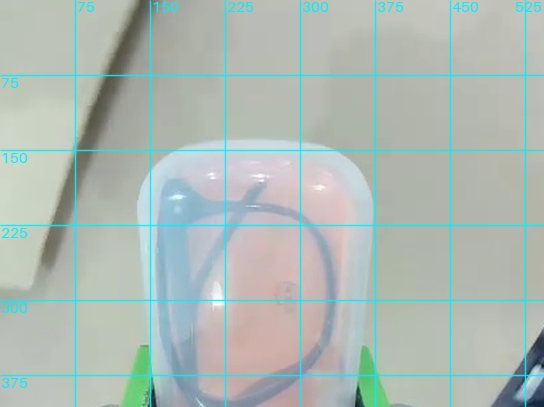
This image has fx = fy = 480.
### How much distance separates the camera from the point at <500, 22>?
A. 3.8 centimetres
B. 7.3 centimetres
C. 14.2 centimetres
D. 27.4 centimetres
D. 27.4 centimetres

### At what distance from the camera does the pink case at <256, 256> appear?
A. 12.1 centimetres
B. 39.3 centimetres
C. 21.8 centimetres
A. 12.1 centimetres

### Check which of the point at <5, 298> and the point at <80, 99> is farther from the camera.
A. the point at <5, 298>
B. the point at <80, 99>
A. the point at <5, 298>

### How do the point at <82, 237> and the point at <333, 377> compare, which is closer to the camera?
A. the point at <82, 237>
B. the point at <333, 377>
B. the point at <333, 377>

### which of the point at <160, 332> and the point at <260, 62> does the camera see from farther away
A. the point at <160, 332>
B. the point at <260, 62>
B. the point at <260, 62>

